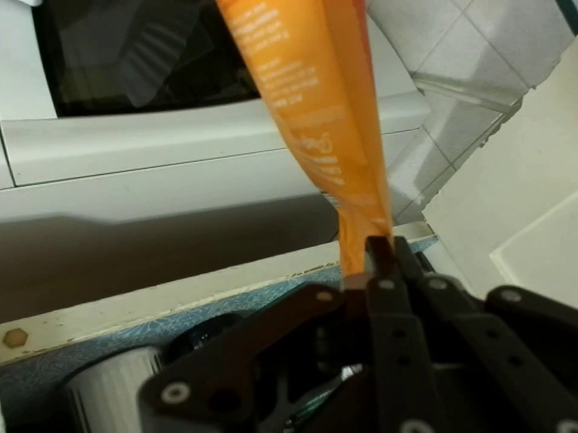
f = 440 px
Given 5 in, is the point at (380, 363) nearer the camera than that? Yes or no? yes
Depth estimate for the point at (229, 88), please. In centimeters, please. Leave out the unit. 34.9
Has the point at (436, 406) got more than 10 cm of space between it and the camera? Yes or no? no
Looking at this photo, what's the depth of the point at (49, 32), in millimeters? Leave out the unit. 306
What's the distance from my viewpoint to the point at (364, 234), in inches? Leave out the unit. 6.7
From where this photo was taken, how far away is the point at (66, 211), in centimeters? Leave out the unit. 31.8
